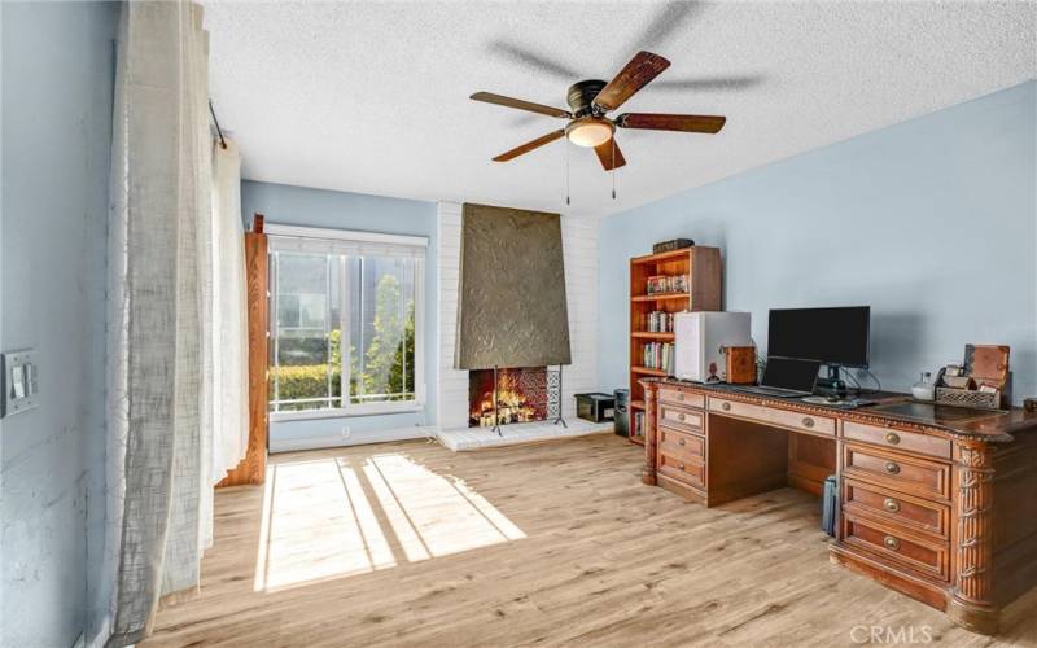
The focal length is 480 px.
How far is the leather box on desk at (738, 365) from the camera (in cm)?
343.0
